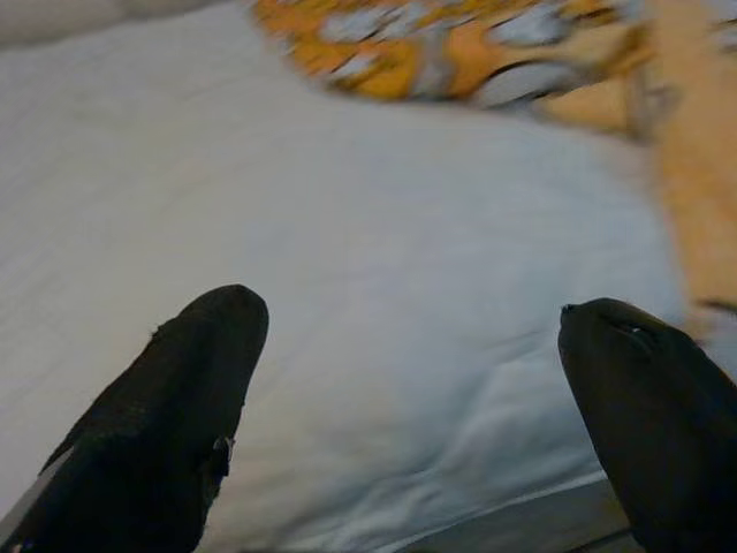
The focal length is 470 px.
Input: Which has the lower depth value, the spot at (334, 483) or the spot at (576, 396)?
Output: spot at (576, 396)
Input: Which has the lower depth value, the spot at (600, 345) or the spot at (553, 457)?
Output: spot at (600, 345)
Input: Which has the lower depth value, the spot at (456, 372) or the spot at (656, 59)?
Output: spot at (456, 372)
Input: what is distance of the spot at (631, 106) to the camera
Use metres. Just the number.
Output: 0.445
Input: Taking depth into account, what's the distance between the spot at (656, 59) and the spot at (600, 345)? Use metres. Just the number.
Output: 0.464
